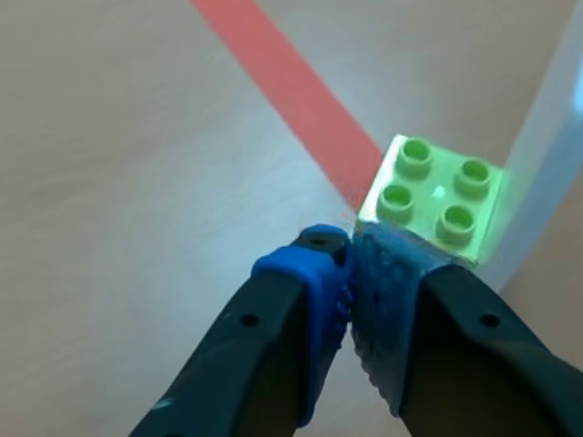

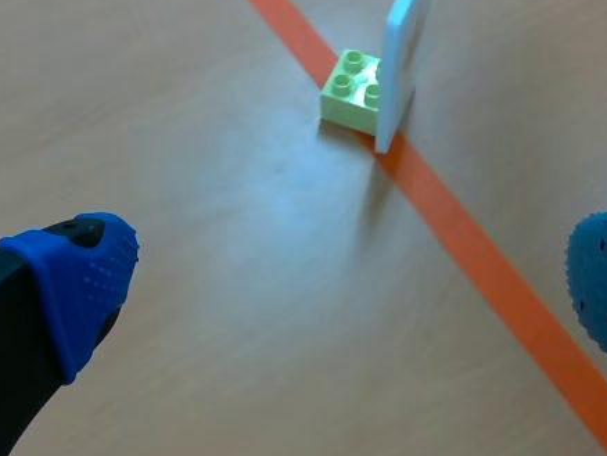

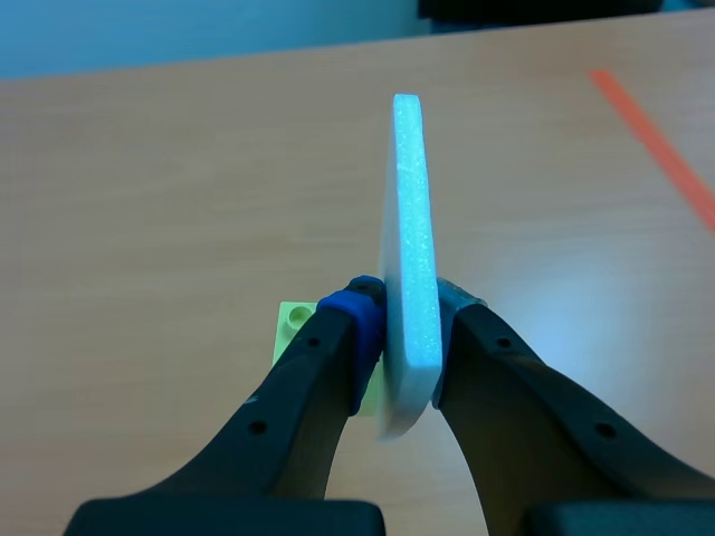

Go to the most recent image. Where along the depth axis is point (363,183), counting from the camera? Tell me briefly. Relative to the camera, point (363,183) sits at a depth of 11.8 inches.
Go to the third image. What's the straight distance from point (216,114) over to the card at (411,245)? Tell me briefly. Point (216,114) and the card at (411,245) sit about 12.6 inches from each other.
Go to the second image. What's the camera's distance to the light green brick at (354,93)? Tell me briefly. The distance between the lens and the light green brick at (354,93) is 9.6 inches.
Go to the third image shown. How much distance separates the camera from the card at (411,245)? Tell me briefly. The range from the camera to the card at (411,245) is 3.5 inches.
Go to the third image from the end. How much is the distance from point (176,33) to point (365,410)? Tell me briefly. As the crow flies, point (176,33) to point (365,410) is 5.1 inches.
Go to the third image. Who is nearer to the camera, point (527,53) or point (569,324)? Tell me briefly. The nearer to the camera, of point (527,53) and point (569,324), is point (569,324).
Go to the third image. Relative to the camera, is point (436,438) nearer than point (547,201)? yes
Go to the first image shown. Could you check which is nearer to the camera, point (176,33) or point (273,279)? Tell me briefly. In the depth comparison of point (176,33) and point (273,279), the closer one is point (273,279).
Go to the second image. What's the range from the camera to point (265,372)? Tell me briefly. Relative to the camera, point (265,372) sits at a depth of 8.5 inches.
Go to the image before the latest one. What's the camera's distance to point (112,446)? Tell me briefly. Point (112,446) sits 8.0 inches from the camera.
